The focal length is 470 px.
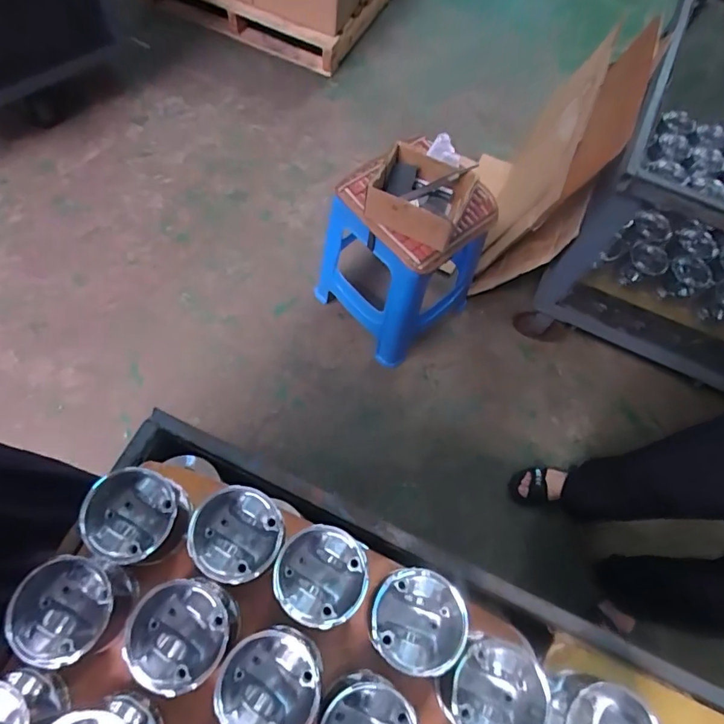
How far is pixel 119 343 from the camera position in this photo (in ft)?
4.468

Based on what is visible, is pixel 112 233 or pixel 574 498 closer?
pixel 574 498

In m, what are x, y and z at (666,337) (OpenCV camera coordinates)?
(0.774, -0.062, 1.201)

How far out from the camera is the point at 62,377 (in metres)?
1.290

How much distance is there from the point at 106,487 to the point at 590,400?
1.334m

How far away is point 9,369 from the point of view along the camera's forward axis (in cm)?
129.4

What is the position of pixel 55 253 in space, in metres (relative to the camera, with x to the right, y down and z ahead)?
(-0.925, -0.329, 1.427)

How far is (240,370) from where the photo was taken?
53.85 inches

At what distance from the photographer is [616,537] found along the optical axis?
1.123 meters

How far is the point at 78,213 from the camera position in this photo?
58.64 inches

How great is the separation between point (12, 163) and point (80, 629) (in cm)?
158.8

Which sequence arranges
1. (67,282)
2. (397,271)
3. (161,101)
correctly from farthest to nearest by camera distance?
(161,101) > (67,282) > (397,271)

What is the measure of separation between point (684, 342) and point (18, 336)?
1791mm

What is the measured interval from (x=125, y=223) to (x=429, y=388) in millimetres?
1091

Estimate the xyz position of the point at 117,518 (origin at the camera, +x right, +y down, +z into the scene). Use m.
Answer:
(-0.269, 0.172, 0.520)

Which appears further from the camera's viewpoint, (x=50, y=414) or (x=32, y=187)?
(x=32, y=187)

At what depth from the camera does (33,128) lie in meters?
1.734

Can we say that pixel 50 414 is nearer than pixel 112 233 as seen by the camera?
Yes

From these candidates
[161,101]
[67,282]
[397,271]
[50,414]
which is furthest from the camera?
[161,101]

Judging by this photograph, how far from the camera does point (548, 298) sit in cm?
123.0

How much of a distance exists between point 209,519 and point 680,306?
3.761 ft

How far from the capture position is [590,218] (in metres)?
1.046

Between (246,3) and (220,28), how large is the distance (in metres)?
0.213
